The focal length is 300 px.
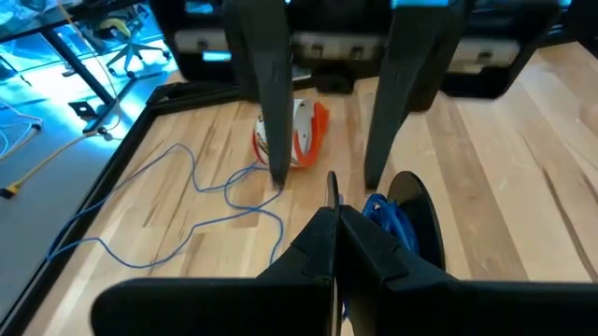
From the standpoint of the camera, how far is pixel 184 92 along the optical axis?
0.61m

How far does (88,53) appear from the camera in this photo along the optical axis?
2790 mm

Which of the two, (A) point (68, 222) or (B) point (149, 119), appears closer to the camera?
(A) point (68, 222)

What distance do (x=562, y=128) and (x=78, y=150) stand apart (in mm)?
2757

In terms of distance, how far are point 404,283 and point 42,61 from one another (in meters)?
4.40

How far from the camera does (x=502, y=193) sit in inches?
12.26

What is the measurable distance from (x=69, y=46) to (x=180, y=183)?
2.65 m

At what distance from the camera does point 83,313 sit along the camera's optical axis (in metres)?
0.35

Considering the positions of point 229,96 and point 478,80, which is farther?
point 229,96

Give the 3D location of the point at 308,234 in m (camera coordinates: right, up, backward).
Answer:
(0.002, -0.017, -0.080)

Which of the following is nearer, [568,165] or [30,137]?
[568,165]

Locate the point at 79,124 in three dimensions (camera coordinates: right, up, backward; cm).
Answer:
(-189.0, 39.5, -255.1)

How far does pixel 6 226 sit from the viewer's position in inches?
72.49

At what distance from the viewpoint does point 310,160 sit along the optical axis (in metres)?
0.39

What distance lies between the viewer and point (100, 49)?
2.79m

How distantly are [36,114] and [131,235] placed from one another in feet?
11.43

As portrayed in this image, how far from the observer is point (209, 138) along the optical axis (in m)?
0.51
